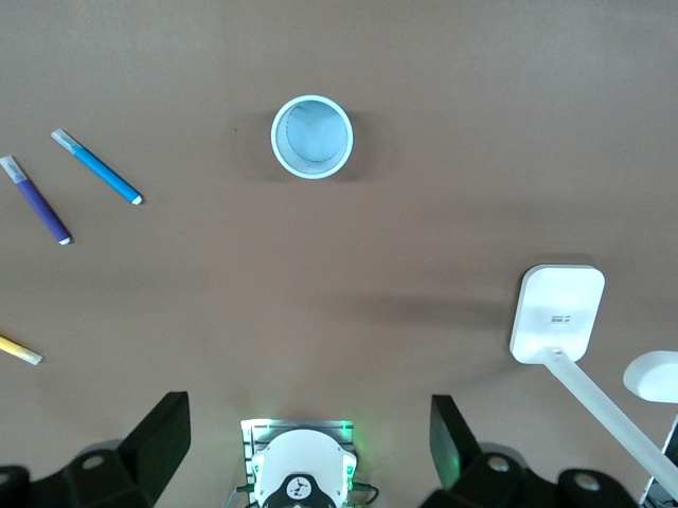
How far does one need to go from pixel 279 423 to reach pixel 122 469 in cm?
65.9

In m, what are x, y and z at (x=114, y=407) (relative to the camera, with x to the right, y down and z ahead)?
(-0.392, 0.264, 0.702)

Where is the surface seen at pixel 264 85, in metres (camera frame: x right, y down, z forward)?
(-0.098, -0.217, 0.519)

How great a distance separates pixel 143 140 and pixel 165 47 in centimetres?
12.1

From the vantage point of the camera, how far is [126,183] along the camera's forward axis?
1.844 feet

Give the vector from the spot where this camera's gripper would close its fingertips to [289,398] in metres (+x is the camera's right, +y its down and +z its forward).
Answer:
(-0.078, 0.184, 0.533)

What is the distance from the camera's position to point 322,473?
2.140ft

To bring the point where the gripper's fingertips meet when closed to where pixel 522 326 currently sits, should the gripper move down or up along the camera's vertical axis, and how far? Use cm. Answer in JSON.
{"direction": "down", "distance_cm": 4.9}

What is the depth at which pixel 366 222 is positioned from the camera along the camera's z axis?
1.923 feet

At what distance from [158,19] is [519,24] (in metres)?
0.439

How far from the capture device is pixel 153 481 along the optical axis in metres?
0.121

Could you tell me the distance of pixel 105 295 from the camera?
0.625m

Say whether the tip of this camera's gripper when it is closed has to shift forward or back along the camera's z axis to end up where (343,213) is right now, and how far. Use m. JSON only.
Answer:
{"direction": "forward", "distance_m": 0.417}

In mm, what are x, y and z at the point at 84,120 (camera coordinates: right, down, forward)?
(-337, -178, 532)

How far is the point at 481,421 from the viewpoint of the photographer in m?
0.718

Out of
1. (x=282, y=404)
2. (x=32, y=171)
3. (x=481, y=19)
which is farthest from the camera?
(x=282, y=404)

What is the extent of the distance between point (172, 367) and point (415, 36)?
2.006 ft

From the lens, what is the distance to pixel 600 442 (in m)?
0.739

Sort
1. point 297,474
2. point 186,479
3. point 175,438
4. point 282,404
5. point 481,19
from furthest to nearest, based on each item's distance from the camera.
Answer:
point 186,479 > point 282,404 > point 297,474 > point 481,19 > point 175,438

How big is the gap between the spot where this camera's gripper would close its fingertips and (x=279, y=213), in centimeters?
44.0

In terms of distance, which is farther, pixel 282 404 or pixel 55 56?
pixel 282 404

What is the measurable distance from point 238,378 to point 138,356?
16.6 centimetres

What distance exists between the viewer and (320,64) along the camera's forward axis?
51.0 cm

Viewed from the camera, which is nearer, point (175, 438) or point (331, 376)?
point (175, 438)

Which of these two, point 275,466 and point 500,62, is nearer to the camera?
point 500,62

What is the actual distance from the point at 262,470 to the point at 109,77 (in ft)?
2.066

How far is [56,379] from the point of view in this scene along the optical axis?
0.680 meters
